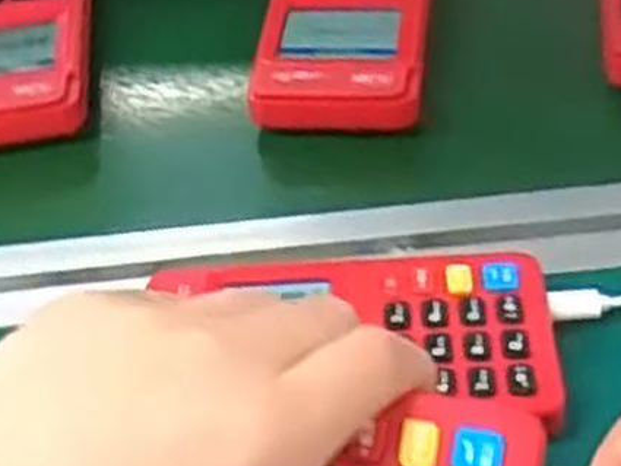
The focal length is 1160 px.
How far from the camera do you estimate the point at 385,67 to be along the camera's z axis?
475 millimetres

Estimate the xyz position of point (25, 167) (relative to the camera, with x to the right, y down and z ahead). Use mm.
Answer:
(-127, -29, 524)

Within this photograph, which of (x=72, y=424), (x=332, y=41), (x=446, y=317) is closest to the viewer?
(x=72, y=424)

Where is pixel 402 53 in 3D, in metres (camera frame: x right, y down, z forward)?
(0.038, -0.074, 0.482)

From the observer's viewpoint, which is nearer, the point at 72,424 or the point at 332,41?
the point at 72,424

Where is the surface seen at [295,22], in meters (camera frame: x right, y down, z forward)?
(-0.006, -0.090, 0.503)

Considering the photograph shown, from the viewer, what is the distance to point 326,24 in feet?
1.65

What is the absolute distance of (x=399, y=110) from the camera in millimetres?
473

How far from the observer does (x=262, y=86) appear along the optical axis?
0.48 metres

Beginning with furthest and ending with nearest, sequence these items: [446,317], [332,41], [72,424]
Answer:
[332,41] → [446,317] → [72,424]

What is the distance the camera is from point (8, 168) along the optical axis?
1.714 ft

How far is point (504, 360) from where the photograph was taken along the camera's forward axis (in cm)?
37.0

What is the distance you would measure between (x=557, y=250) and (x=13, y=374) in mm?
236

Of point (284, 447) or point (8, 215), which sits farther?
point (8, 215)

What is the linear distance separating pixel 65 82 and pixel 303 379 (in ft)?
0.92

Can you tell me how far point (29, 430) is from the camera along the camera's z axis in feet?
0.80

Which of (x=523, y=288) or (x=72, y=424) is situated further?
(x=523, y=288)

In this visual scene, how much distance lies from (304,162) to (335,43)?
5.2 centimetres

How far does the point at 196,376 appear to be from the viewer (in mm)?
252

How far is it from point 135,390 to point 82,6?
0.33 meters

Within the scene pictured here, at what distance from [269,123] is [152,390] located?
248 mm

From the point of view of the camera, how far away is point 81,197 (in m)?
0.53

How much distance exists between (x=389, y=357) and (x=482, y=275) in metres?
0.13
